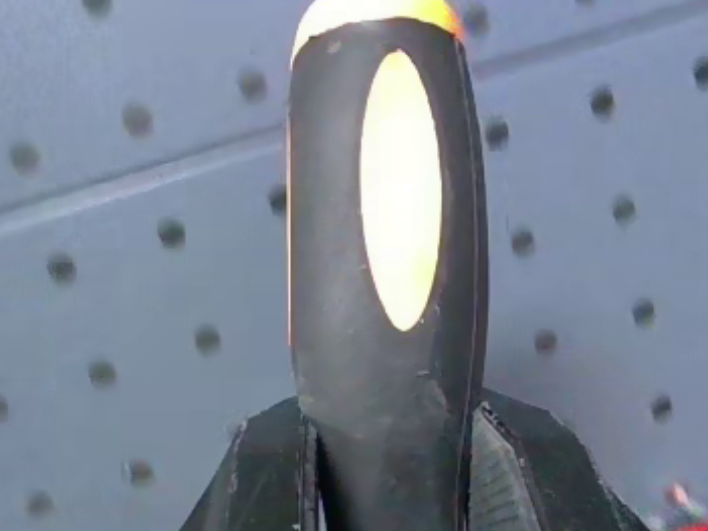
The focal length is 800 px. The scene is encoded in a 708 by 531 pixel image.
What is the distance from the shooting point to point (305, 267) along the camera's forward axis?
0.311 ft

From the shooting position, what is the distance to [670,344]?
0.686 ft

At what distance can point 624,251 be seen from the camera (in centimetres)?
20.4

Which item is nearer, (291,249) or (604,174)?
(291,249)

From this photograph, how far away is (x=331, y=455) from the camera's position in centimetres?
8.8

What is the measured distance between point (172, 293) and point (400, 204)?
0.110 m

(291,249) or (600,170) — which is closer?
(291,249)

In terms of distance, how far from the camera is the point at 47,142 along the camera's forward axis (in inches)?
7.13

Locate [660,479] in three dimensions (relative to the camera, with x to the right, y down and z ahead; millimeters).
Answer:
(83, 58, 214)

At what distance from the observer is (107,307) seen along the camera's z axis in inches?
7.36

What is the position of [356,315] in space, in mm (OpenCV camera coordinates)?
(0, 6, 89)

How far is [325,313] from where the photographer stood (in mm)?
91

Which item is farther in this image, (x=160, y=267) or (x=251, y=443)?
(x=160, y=267)

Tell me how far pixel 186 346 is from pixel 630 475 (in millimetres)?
124

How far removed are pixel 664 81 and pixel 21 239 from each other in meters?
0.159

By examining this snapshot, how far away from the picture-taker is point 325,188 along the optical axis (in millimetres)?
94

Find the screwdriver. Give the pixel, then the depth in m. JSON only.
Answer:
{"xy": [390, 346], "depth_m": 0.088}

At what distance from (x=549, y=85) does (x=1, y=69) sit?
0.127m
